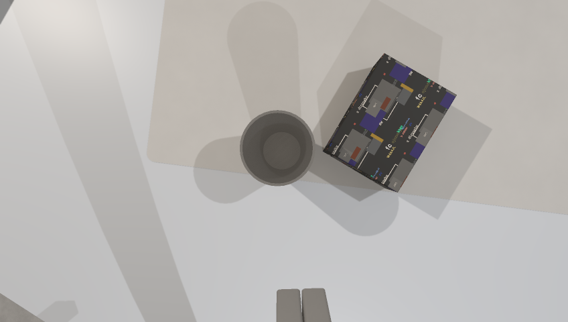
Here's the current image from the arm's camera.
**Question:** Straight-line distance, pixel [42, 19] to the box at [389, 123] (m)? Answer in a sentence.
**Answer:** distance from pixel [42, 19] to the box at [389, 123] is roughly 0.520 m

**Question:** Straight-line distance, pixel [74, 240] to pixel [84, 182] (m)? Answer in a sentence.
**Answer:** distance from pixel [74, 240] to pixel [84, 182] is roughly 0.086 m

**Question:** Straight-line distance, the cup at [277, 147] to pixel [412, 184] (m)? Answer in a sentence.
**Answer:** distance from the cup at [277, 147] to pixel [412, 184] is roughly 0.197 m

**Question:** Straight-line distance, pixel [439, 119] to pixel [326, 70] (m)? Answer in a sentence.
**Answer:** distance from pixel [439, 119] to pixel [326, 70] is roughly 0.164 m

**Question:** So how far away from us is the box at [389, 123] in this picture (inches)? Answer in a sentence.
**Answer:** The box at [389, 123] is at a depth of 15.4 in.

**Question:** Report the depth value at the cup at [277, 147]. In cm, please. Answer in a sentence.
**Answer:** The estimated depth of the cup at [277, 147] from the camera is 45.2 cm.

